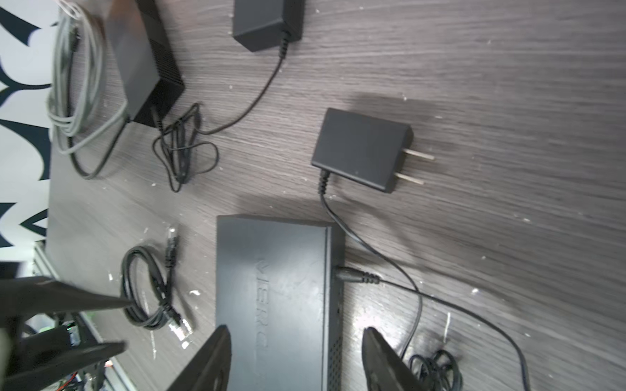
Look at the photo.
Q1. The flat black switch seen at (x=276, y=282) from the surface at (x=276, y=48), distance? Answer in cm.
A1. 17.1 cm

Q2. Which one is closer up, the surface at (x=299, y=387) or the surface at (x=177, y=39)?
A2. the surface at (x=299, y=387)

Q3. Guess how far the flat black switch seen at (x=276, y=282) is from the lens. Answer in cm.
A3. 16.3 cm

